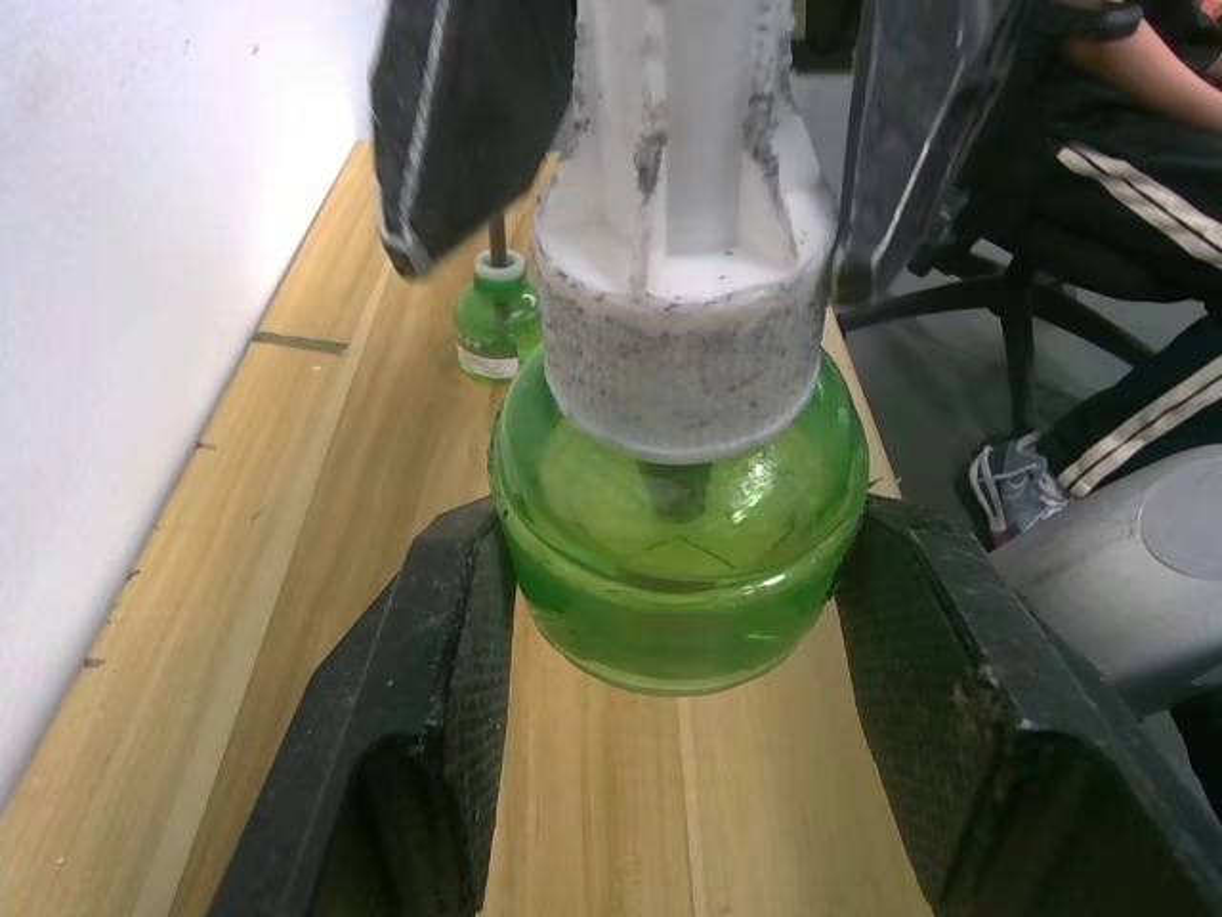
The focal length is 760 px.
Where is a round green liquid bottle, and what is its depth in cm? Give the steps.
Pixel: (676, 577)
Endpoints: (504, 522), (857, 526)
Size in the image = √((857 − 504)² + (526 − 522)²) = 353 px
True size ≈ 3.7 cm
Depth = focal length × true size ÷ size in the image = 760 × 3.7 ÷ 353 = 8.0 cm
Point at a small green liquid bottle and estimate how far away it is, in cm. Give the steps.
Pixel: (499, 333)
Endpoints: (498, 266), (498, 381)
Size in the image = 381 − 266 = 115 px
True size ≈ 5.0 cm
Depth = focal length × true size ÷ size in the image = 760 × 5.0 ÷ 115 = 33.0 cm
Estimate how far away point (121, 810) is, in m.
0.206
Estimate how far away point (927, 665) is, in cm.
6.8
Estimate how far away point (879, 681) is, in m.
0.078
